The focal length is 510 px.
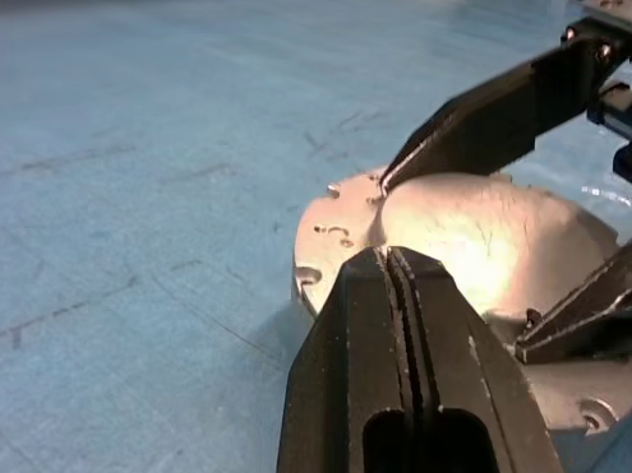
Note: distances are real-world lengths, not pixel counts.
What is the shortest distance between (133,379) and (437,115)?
107 millimetres

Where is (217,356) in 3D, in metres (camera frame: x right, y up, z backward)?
(-0.026, -0.032, -0.137)

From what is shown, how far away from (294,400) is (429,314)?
0.022 meters

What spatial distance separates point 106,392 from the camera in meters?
0.125

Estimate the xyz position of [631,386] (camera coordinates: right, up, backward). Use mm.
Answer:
(61, -29, -94)

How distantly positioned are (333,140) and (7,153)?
145mm

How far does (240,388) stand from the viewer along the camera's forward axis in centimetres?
12.9

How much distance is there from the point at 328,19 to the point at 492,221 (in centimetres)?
42.1

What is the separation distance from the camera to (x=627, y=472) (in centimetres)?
11.5

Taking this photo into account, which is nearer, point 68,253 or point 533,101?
point 533,101

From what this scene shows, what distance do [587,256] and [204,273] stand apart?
11.1 cm

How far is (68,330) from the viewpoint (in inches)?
5.51

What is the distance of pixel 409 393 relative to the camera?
64 millimetres

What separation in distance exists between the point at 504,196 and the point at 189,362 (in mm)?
93

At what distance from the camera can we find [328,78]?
1.109 feet

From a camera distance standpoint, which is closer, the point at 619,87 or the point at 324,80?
the point at 619,87

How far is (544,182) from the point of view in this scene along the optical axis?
238 millimetres

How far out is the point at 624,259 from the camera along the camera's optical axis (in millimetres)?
93

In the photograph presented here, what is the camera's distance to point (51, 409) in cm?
12.0

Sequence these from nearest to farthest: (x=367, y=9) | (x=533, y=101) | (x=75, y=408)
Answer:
(x=75, y=408) → (x=533, y=101) → (x=367, y=9)

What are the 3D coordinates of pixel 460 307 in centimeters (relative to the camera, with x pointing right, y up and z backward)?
(2.1, -1.0, -7.2)

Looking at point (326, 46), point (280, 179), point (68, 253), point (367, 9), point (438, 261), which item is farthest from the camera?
point (367, 9)
